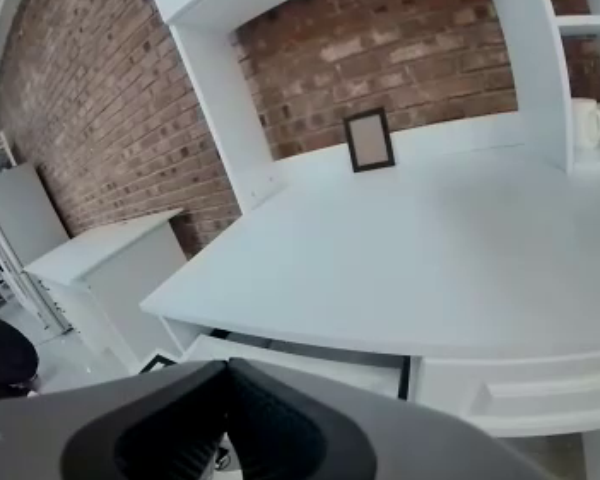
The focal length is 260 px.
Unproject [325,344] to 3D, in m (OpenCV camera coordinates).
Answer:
(0.027, 0.098, 0.242)

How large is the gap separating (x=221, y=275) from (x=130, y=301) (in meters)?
0.700

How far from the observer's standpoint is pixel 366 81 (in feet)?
2.132

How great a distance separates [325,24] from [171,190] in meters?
0.901

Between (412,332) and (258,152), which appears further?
(258,152)

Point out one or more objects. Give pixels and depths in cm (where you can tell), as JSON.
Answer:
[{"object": "drawer", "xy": [313, 364], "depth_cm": 35.9}, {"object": "desk", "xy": [481, 245]}, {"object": "mug", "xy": [585, 120]}]

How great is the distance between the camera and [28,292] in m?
1.372

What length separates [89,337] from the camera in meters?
1.134

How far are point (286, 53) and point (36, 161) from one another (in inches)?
90.16

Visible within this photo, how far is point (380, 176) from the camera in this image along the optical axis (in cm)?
60.4

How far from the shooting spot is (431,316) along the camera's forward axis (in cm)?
22.6

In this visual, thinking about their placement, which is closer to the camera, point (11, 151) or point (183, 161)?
point (183, 161)

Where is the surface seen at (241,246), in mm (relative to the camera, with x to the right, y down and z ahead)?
(-104, 13, 458)

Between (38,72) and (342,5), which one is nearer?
(342,5)

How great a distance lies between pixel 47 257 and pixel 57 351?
3.183 ft

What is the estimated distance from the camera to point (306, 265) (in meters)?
0.351

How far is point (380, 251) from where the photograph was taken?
33.5cm

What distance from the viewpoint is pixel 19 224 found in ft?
4.020
